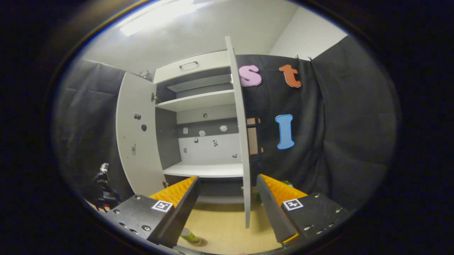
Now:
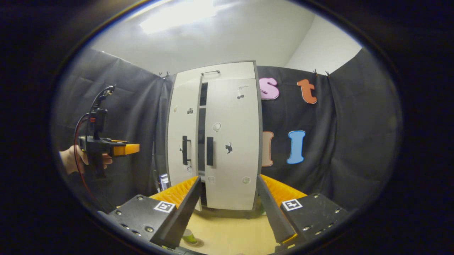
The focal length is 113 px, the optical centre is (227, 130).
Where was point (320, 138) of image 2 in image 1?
[309, 122]
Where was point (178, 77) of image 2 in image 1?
[157, 73]
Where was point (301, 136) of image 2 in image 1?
[288, 120]
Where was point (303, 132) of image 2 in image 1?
[290, 116]
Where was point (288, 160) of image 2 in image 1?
[279, 146]
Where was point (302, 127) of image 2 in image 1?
[288, 111]
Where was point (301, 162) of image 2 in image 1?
[292, 146]
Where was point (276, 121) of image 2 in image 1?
[261, 107]
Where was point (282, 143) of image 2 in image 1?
[269, 128]
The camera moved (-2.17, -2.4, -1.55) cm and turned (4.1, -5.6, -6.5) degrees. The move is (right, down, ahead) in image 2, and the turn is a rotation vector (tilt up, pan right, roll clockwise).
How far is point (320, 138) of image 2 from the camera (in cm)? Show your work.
Same point in image 1: (309, 122)
Lens distortion: too large to triangulate
Depth by eye ≈ 73.9 cm
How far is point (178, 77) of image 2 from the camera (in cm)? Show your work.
Same point in image 1: (157, 73)
Lens distortion: too large to triangulate
Depth by eye ≈ 62.3 cm
